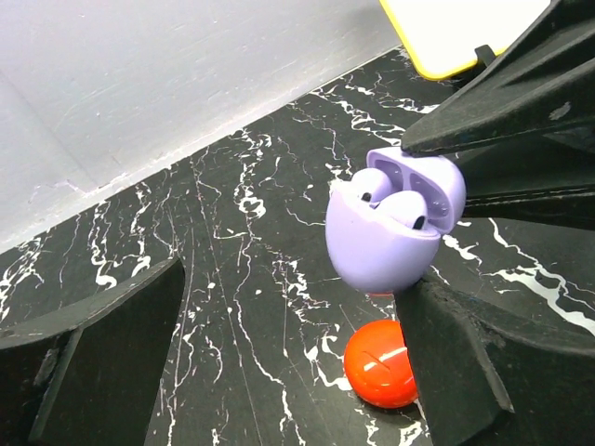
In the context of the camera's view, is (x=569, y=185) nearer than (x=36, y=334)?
No

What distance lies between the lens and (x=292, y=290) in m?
0.284

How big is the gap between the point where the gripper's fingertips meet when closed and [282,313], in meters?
0.131

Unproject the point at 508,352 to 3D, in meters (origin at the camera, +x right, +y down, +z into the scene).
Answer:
(0.043, 0.025, 0.071)

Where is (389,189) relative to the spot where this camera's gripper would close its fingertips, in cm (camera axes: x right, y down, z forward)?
(3.8, -3.2, -1.4)

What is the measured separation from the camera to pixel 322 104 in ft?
1.574

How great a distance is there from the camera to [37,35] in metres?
0.406

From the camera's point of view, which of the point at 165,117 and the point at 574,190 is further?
the point at 165,117

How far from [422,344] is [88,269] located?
389mm

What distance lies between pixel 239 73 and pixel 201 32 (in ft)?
0.233

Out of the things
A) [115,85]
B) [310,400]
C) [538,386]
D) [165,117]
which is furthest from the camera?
[165,117]

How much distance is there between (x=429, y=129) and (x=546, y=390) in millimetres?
85

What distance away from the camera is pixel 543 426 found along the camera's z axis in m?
0.064

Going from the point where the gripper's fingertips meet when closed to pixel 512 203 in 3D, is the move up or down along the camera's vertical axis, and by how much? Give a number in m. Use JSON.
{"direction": "up", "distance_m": 0.027}

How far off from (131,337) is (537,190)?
13.5 centimetres

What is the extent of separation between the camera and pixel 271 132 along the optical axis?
47.4 cm

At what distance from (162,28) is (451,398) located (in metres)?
0.494

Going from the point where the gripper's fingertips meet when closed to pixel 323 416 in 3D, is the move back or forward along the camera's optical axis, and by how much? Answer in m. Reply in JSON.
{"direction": "forward", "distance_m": 0.062}

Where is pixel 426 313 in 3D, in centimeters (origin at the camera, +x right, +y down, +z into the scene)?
(4.2, 2.8, 11.4)

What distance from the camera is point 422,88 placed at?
0.422 m

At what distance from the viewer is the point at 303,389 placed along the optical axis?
0.227 metres

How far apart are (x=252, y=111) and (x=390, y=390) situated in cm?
43.1

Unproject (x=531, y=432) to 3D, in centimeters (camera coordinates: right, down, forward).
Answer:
(4.5, 3.8, 6.7)

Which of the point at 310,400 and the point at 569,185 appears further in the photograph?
the point at 310,400

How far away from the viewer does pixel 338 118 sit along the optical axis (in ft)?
1.444

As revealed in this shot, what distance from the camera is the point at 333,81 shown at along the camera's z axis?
516 millimetres

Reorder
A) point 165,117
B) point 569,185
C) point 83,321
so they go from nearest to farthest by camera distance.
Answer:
point 83,321
point 569,185
point 165,117
